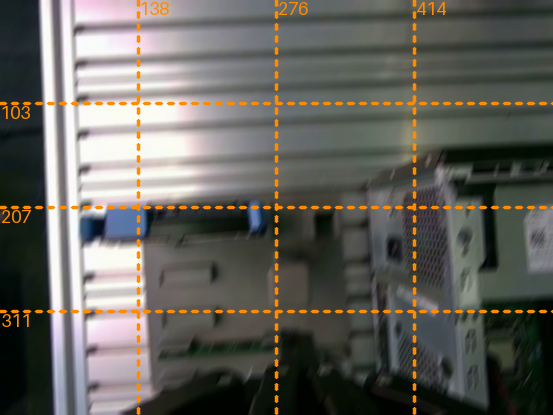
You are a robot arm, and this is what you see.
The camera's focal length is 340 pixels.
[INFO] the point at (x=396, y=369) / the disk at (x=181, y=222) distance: 24 cm.
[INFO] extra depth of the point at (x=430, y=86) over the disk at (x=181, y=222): 17 cm.
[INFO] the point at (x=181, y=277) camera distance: 36 cm.
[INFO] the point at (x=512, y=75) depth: 40 cm.
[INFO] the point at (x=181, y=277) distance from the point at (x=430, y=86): 35 cm.
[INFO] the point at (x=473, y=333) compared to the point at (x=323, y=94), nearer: The point at (x=473, y=333).
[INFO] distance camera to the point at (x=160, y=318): 36 cm.
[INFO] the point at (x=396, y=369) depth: 31 cm.
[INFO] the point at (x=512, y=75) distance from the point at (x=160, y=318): 48 cm.
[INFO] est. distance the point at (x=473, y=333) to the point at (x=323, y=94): 28 cm.
